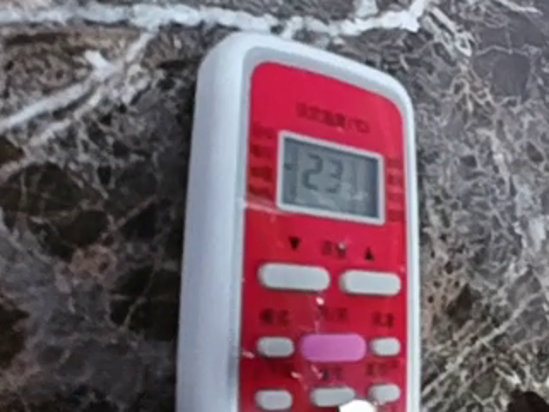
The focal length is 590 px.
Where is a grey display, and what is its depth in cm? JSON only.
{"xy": [332, 178], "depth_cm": 12.2}
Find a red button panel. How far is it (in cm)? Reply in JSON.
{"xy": [300, 342], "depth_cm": 10.5}
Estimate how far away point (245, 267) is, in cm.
10.5
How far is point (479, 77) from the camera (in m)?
0.19
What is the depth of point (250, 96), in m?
0.12
